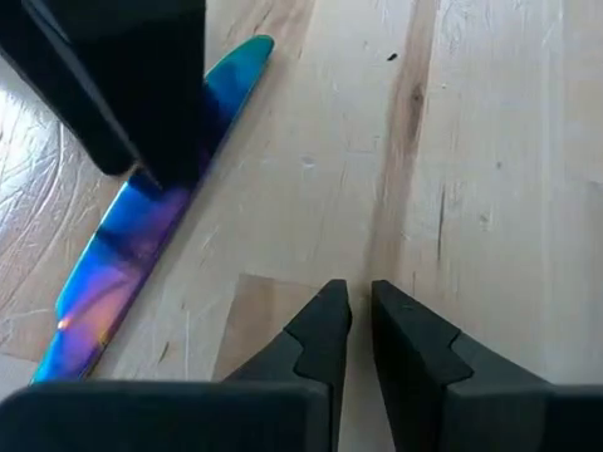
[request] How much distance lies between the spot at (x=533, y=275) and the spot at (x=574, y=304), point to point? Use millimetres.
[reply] 12 mm
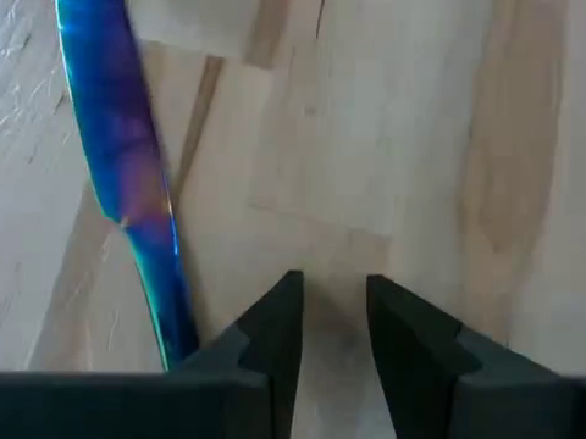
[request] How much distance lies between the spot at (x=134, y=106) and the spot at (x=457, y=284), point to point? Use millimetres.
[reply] 113 mm
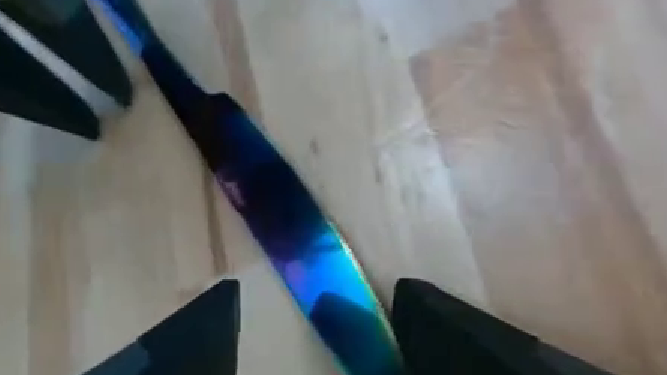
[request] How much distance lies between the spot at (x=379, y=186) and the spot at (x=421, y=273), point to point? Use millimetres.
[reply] 20 mm
